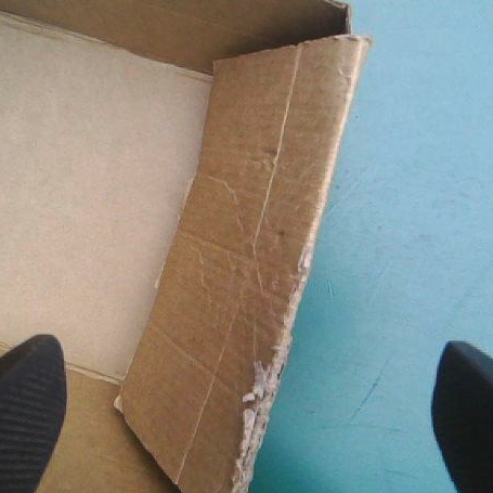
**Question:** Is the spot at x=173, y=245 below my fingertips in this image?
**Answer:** No.

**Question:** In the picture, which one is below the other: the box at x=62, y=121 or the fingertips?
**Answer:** The fingertips appear below the box at x=62, y=121 in the picture.

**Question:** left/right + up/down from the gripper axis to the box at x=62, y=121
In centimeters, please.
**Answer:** The alignment correction needed for the box at x=62, y=121 in the gripper's frame is 10.0 cm left and 2.8 cm up.

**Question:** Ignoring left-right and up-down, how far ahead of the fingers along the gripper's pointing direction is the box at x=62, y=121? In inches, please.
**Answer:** The gripper's remaining advance to be level with the box at x=62, y=121 is 7.5 in.

